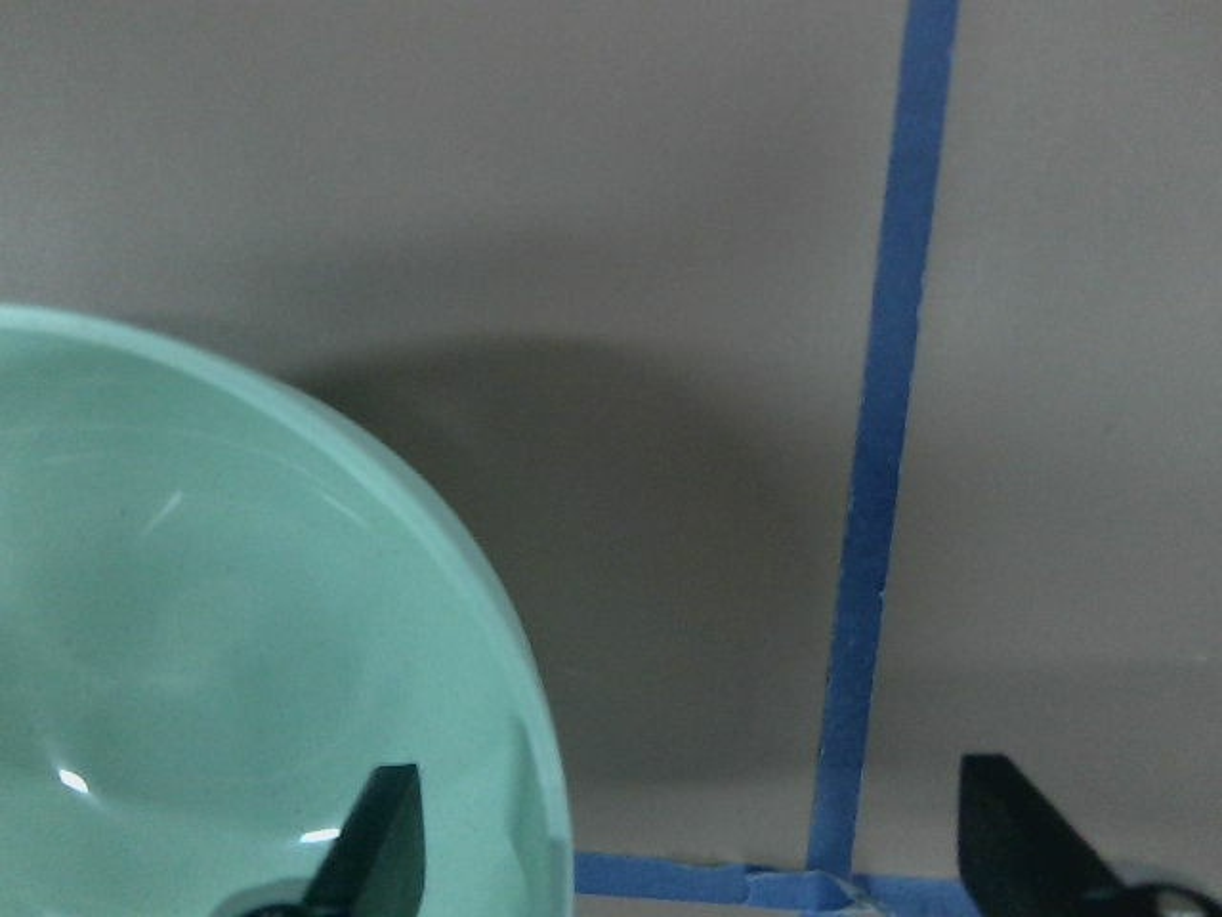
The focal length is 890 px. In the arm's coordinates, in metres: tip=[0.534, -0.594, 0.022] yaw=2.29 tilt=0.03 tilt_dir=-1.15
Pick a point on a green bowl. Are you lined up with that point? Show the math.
Green bowl: at (252, 616)
Where the gripper would land: (678, 714)
Gap right in the image ~ -0.087 m
Gap up in the image ~ 0.025 m
Image right, in the arm's axes = (cos(yaw), sin(yaw)) = (cos(2.29), sin(2.29)) = (-0.659, 0.752)
Image up, in the arm's axes = (-sin(yaw), cos(yaw)) = (-0.752, -0.659)
Move = gap right * image right + gap up * image up = -0.087 * (-0.659, 0.752) + 0.025 * (-0.752, -0.659) = (0.039, -0.082) m
Target = tip + move = (0.534, -0.594) + (0.039, -0.082) = (0.573, -0.676) m
Distance to move = sqrt(0.039**2 + (-0.082)**2) = 0.091 m
Lined up (within 0.02 m)? 0.091 >= 0.02, so no
